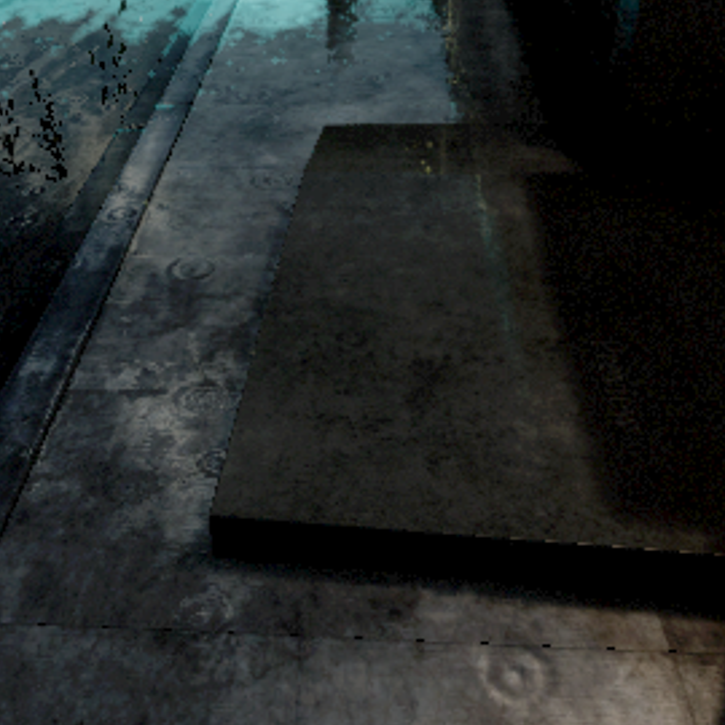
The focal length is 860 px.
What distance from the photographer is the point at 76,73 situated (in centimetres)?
924

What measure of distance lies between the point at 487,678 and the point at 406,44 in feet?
24.2

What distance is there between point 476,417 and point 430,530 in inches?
26.6

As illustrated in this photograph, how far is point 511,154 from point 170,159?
8.52 feet

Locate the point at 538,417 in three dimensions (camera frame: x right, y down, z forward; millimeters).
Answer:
(717, 211, 3771)

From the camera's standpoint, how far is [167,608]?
3.22 meters

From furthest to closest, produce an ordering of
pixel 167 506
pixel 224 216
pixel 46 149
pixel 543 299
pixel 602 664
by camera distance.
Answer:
pixel 46 149
pixel 224 216
pixel 543 299
pixel 167 506
pixel 602 664

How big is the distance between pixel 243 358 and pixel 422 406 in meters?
1.11

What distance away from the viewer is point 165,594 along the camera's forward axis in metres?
3.26

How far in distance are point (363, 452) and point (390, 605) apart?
2.00 ft

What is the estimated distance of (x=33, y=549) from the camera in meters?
3.41

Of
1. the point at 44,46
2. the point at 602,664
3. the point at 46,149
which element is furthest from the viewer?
the point at 44,46

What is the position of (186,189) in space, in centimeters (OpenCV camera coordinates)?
(-130, -129, 612)

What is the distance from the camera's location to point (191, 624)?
10.4 ft

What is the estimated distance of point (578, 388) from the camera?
3.94 metres

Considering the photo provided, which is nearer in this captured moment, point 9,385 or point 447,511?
point 447,511

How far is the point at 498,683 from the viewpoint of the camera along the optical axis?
3041 millimetres

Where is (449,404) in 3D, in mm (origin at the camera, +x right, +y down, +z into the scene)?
(358, 162, 3830)

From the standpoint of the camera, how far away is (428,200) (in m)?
5.43

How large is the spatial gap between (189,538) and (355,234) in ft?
7.39

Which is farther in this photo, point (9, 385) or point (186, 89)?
point (186, 89)

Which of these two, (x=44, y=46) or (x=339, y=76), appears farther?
(x=44, y=46)

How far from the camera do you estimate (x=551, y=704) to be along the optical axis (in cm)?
299
